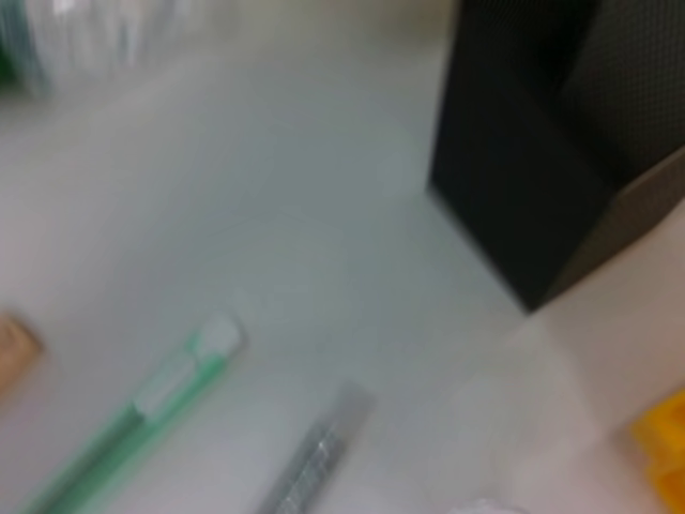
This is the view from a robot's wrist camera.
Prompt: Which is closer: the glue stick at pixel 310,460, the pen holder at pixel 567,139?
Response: The pen holder is closest.

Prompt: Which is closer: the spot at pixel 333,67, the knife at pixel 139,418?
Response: The knife at pixel 139,418 is closest.

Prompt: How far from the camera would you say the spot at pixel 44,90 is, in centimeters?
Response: Somewhere near 30.4 centimeters.

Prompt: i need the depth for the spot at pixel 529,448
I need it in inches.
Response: 9.6 inches from the camera.

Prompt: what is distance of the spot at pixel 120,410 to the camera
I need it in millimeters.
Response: Roughly 256 millimeters from the viewpoint.

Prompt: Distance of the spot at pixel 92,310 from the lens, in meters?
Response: Maybe 0.273 meters.

